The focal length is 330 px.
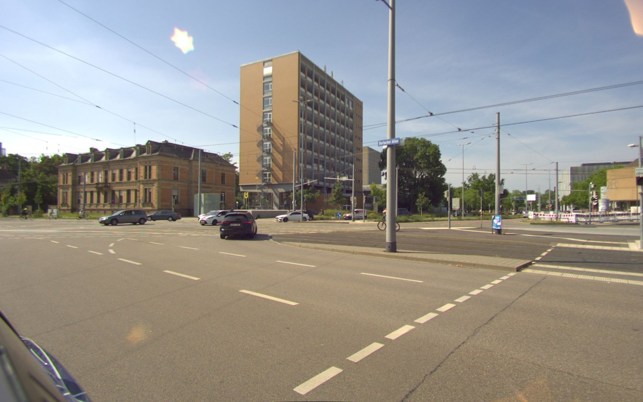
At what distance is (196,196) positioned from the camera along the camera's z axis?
5902cm

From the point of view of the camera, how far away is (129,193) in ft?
214

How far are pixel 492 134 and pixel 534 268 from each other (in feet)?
49.7

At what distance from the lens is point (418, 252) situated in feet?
39.5

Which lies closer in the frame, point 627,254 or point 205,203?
point 627,254

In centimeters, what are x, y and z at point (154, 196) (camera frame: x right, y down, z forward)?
(-2930, -67, 6027)

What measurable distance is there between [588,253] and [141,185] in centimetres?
6529

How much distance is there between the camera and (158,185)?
6009 cm

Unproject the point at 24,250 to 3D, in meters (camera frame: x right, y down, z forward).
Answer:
(-11.26, 1.90, 12.90)

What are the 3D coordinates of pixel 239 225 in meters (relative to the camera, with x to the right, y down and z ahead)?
(-3.87, 1.26, 16.85)

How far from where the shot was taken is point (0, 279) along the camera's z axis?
7.26m

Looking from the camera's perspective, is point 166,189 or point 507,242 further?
point 166,189

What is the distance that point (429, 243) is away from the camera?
56.8 ft

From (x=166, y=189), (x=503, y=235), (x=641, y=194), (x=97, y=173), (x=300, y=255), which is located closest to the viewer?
(x=300, y=255)

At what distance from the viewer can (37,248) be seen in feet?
44.1

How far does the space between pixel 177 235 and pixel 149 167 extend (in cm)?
4505

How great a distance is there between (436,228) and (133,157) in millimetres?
60794

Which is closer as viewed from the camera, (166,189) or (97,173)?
(166,189)

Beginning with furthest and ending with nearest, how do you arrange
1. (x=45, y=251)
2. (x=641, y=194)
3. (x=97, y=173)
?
(x=97, y=173) → (x=641, y=194) → (x=45, y=251)

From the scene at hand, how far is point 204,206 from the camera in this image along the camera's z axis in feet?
191

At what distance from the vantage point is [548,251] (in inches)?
535

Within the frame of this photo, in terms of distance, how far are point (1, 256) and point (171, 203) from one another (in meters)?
54.0

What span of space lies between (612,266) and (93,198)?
83243mm
